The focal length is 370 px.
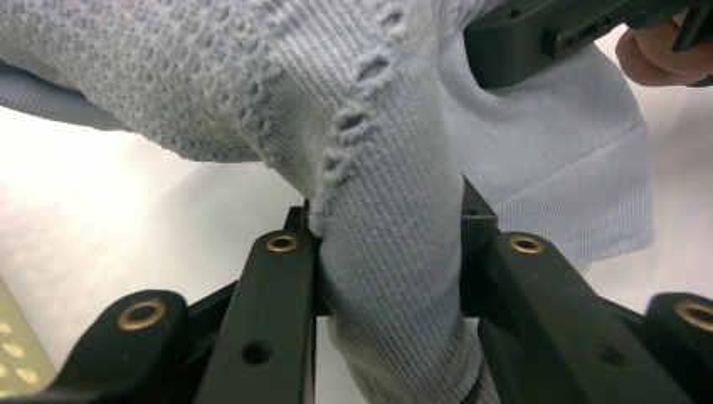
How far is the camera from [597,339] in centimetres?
5.1

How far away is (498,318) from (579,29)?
0.078m

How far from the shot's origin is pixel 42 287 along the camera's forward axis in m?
0.192

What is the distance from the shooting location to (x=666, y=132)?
8.78 inches

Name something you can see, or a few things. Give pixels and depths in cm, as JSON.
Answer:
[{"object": "knit", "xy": [396, 253], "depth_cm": 6.8}]

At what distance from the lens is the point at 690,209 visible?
0.193m

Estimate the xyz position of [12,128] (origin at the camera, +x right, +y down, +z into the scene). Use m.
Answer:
(-0.248, -0.053, 0.261)

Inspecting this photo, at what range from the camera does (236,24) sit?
0.061 meters

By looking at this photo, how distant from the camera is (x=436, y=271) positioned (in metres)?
0.071

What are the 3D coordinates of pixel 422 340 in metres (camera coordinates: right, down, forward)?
(0.014, 0.029, 0.076)

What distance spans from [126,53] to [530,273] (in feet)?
0.315

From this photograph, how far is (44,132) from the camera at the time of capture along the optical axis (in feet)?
0.844

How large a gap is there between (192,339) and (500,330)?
0.056 metres

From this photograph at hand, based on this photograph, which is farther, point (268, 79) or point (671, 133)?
point (671, 133)

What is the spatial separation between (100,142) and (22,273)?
0.095 m

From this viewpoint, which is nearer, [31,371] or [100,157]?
[31,371]

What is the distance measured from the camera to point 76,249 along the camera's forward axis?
0.203 m

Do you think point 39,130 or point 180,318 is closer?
point 180,318
